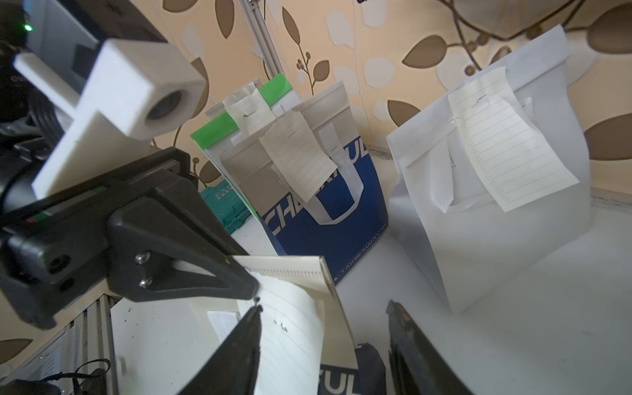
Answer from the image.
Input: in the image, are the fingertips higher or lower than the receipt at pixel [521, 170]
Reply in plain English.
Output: The fingertips are lower in the image.
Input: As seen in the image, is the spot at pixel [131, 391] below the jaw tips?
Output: Yes.
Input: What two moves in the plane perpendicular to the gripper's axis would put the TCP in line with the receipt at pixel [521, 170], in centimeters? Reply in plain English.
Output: 20.7 centimeters to the right and 0.4 centimeters up to line up with the receipt at pixel [521, 170].
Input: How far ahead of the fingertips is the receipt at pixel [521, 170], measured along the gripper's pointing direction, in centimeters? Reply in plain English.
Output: Close to 15.6 centimeters.
